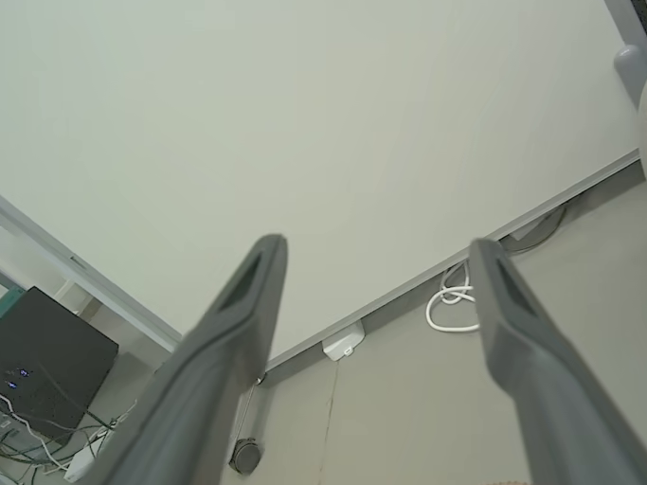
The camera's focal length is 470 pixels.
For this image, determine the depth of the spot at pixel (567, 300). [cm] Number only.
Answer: 69.0
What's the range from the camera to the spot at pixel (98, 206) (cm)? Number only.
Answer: 86.8
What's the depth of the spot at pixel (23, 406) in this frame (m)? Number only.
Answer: 1.789
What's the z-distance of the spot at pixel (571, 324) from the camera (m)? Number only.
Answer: 0.657
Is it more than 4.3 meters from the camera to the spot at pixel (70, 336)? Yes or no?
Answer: no
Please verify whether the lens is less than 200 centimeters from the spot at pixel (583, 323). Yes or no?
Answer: yes
